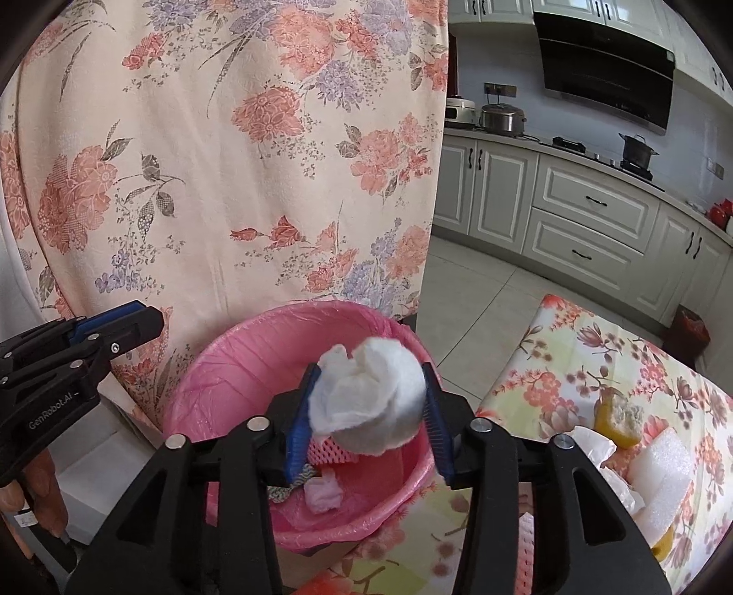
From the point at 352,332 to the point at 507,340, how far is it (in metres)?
1.062

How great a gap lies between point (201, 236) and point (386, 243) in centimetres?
33.1

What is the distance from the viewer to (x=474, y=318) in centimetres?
126.4

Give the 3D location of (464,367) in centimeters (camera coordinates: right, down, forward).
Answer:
(37.8, 25.5, 104.4)

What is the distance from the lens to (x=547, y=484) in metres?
0.054

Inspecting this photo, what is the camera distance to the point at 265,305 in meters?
0.376

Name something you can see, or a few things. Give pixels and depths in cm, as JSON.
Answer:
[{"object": "bench", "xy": [595, 347], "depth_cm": 30.7}, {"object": "pink-lined bin", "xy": [238, 361], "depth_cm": 28.1}]

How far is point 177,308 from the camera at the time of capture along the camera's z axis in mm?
279

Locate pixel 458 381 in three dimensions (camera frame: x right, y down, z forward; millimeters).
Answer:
(338, 296, 997)

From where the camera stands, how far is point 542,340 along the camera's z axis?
0.330 m

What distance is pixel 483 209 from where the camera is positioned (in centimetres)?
156.4

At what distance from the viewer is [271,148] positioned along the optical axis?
274 millimetres

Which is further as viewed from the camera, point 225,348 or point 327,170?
point 327,170

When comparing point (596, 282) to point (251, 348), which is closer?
point (251, 348)

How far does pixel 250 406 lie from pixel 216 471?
27.2 cm

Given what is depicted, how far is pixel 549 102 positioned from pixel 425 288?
62.10 inches

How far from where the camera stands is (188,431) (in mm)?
192

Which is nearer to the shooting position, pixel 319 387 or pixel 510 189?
pixel 319 387
